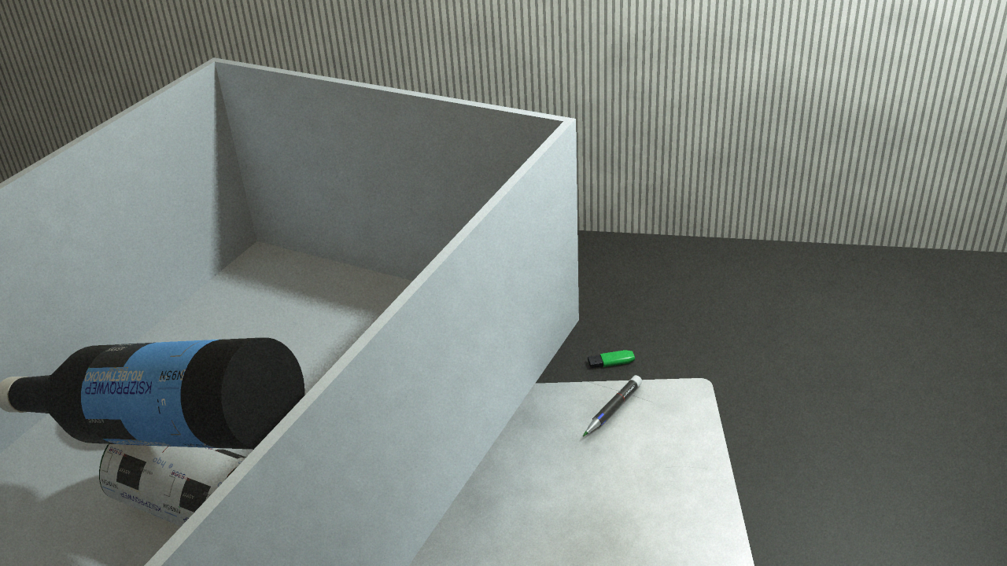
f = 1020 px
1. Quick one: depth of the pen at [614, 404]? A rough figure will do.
Estimated at 0.89 m.
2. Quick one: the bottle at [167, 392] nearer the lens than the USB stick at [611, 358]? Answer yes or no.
yes
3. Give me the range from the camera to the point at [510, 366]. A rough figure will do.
I'd estimate 0.87 m.
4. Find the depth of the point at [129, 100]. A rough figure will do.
Estimated at 1.25 m.
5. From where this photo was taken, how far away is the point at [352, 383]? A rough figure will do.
0.63 m, roughly.
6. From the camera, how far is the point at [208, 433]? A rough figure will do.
Close to 0.68 m.
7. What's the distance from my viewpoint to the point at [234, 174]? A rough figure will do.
It's roughly 1.09 m from the lens.
